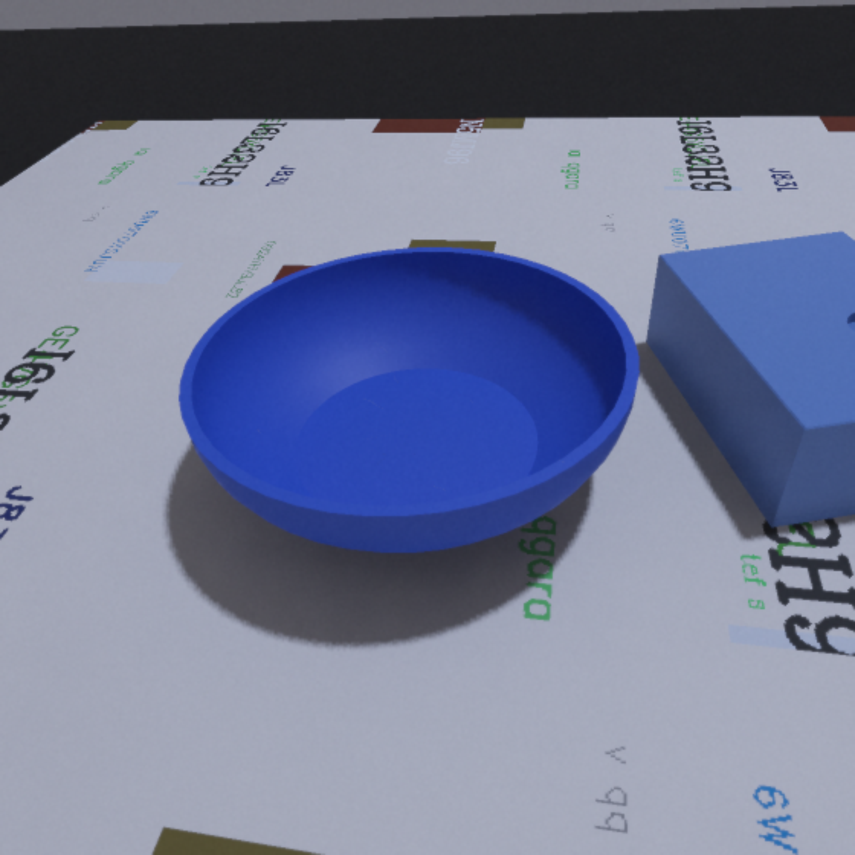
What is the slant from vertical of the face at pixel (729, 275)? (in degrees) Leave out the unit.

90

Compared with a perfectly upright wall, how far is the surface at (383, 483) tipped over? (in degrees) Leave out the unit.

90

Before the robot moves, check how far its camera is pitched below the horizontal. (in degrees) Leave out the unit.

40

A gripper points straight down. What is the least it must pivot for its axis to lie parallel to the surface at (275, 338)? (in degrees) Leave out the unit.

28

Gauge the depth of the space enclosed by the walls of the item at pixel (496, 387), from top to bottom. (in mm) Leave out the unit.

39

